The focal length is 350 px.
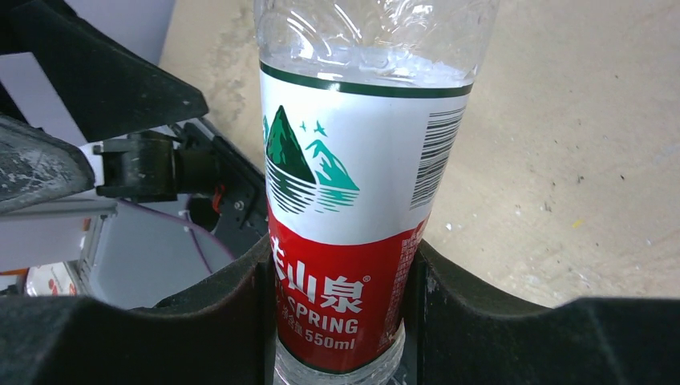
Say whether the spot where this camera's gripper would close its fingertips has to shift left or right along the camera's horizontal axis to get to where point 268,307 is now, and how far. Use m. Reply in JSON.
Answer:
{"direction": "left", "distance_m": 0.021}

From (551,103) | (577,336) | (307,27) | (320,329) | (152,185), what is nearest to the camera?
(577,336)

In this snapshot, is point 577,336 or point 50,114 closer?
point 577,336

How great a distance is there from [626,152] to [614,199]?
0.112 ft

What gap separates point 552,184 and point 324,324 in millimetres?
247

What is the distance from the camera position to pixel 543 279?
281 millimetres

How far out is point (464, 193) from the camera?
0.314 meters

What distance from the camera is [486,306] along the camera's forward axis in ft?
0.221

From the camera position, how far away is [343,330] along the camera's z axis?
10.2 cm

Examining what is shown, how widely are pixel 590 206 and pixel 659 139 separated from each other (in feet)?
0.199

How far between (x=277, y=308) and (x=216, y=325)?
0.048 m

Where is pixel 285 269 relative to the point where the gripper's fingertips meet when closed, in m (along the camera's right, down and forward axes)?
(-0.016, 0.005, -0.051)

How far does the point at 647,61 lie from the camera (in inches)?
9.33

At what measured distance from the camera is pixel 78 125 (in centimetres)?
18.5

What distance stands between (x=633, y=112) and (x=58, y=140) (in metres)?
0.324

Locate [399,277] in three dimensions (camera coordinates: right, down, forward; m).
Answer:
(0.016, 0.024, 0.101)

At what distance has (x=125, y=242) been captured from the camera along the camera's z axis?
703mm

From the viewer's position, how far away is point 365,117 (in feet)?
0.235

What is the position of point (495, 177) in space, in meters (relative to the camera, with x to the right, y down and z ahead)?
(0.129, -0.017, 0.298)

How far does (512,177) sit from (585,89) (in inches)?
3.28

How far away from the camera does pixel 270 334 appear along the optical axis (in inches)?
4.09

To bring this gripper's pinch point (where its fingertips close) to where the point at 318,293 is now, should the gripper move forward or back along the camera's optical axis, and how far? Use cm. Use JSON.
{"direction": "back", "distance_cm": 5.4}

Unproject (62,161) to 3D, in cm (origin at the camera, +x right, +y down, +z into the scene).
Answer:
(-8.1, -1.0, 9.8)

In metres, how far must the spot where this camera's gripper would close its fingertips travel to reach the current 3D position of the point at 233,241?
0.385

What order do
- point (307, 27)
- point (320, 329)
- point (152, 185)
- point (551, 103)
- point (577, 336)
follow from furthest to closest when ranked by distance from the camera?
point (152, 185) > point (551, 103) > point (320, 329) > point (307, 27) > point (577, 336)

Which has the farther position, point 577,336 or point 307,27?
point 307,27

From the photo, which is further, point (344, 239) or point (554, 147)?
point (554, 147)
